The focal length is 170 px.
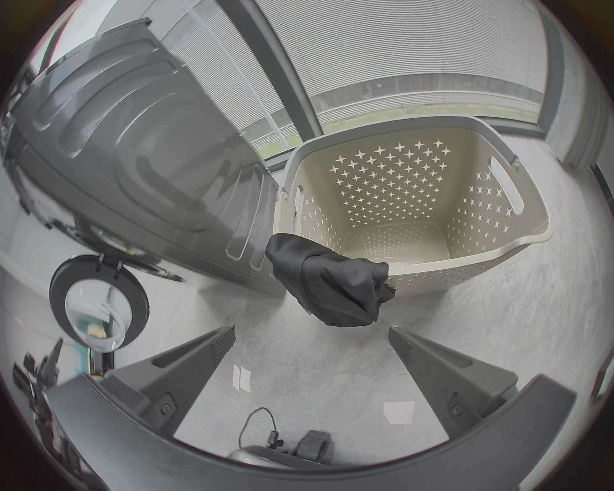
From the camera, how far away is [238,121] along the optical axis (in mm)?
675

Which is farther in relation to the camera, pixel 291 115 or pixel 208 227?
pixel 291 115

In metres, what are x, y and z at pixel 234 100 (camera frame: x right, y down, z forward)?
(-0.334, -0.661, 0.567)

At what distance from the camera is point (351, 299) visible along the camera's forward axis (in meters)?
0.207

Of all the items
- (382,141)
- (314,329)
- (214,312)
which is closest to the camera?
(382,141)

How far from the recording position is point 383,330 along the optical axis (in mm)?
405

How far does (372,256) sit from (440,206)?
0.815 ft

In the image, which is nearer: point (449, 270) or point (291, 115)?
point (449, 270)

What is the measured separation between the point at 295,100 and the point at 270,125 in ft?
0.803

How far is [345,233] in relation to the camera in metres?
0.543

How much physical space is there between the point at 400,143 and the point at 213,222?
407 millimetres

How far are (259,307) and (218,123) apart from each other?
1.980 feet

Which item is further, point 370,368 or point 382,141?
point 370,368

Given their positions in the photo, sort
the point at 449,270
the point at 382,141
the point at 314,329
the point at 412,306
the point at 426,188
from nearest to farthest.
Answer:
the point at 449,270 < the point at 382,141 < the point at 426,188 < the point at 412,306 < the point at 314,329

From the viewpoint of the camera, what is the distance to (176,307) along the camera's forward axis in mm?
819

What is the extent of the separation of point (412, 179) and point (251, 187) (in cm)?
41.3

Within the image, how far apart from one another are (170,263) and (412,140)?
487 mm

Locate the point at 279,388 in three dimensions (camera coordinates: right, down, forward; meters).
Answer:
(-0.093, 0.475, 0.436)

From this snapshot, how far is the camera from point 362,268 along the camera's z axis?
17.9 centimetres

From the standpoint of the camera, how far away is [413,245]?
456 mm

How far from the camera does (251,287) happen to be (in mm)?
404

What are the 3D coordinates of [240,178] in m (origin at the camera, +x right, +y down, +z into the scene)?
(-0.174, -0.175, 0.398)

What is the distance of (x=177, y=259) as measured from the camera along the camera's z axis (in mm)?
239
